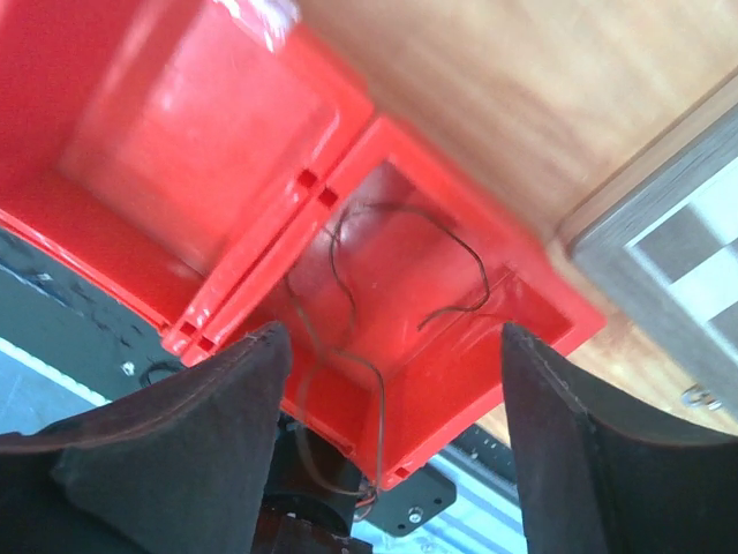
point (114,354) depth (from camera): 32.9cm.
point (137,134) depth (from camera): 26.0cm.
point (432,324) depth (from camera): 28.8cm.
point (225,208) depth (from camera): 27.2cm.
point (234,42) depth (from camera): 23.2cm.
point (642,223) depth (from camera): 22.0cm.
